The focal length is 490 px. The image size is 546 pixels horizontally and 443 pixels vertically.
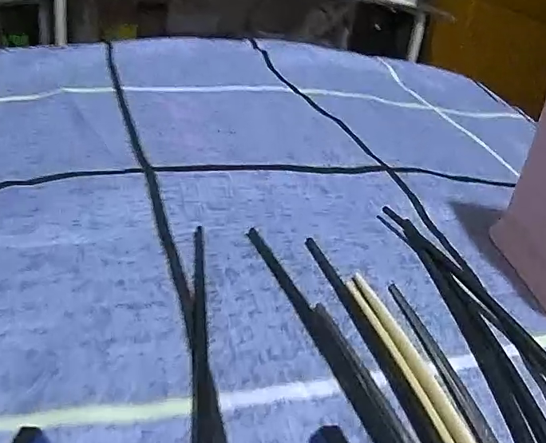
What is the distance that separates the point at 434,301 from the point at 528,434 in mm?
83

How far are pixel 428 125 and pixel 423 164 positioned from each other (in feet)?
0.341

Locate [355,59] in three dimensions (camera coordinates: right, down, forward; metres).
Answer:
(0.106, -0.198, 0.574)

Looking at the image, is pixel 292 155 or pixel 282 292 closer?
pixel 282 292

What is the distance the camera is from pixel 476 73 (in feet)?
5.298

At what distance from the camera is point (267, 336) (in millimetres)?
197

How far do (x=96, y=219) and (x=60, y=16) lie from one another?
1.005 metres

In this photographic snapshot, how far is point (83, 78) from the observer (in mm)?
401

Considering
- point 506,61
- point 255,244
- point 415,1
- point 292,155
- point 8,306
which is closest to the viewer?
point 8,306

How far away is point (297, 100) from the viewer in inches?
16.74

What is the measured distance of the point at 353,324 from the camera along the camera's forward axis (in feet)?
0.701

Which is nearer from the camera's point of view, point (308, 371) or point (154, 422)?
point (154, 422)

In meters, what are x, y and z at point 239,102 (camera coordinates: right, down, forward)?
(-0.025, -0.098, 0.398)

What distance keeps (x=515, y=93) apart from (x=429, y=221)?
175.8cm

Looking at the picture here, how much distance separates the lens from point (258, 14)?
1504 mm

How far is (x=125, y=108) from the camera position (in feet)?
1.169

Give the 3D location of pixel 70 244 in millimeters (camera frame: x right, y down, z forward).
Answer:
(-95, 9, 218)

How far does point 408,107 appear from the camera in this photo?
0.484m

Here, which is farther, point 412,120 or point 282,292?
point 412,120

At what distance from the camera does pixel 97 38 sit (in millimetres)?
1345

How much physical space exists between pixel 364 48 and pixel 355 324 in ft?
5.419

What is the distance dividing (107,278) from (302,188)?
0.450 feet

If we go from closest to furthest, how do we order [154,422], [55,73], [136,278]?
[154,422], [136,278], [55,73]
